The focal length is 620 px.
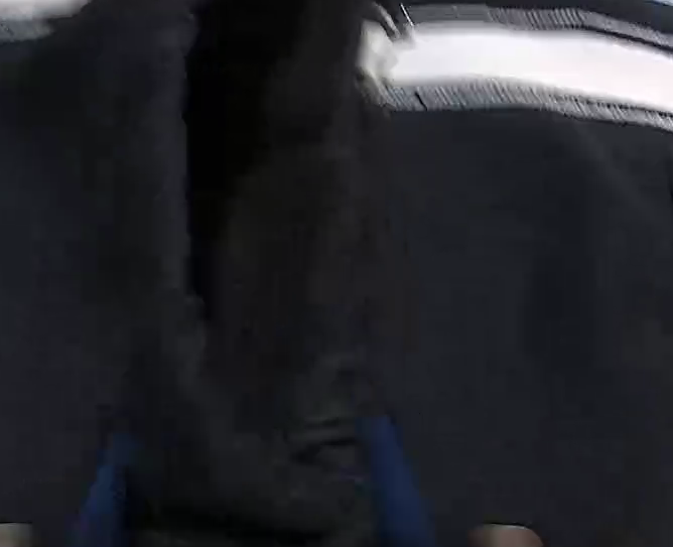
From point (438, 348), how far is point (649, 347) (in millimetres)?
59

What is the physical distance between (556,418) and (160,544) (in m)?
0.09

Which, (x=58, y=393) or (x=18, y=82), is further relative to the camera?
(x=18, y=82)

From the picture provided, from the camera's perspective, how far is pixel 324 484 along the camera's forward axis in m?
0.12

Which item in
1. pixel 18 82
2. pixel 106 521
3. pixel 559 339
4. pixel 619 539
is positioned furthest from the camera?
pixel 18 82

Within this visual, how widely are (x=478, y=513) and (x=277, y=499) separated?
0.04m

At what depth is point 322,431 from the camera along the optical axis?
126mm

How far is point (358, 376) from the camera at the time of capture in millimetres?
137

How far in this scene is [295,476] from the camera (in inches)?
4.71

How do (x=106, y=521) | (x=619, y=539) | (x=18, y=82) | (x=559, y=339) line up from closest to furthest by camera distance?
(x=106, y=521) → (x=619, y=539) → (x=559, y=339) → (x=18, y=82)

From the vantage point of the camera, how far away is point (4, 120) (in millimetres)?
173

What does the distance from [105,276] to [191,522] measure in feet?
0.22

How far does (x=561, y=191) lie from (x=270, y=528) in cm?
11.9

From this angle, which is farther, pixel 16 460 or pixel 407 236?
pixel 407 236

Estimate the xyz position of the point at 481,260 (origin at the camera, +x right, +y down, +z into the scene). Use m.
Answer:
(0.038, -0.003, 0.159)

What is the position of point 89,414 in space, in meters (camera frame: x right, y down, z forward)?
(-0.057, 0.033, 0.133)

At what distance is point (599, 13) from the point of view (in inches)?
8.14

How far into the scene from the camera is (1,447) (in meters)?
0.13

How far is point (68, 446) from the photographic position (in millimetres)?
129

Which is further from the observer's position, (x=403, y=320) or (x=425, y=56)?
(x=425, y=56)

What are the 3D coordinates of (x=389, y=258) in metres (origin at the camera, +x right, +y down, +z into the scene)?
(0.013, -0.004, 0.157)

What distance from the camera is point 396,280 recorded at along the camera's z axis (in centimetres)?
15.4
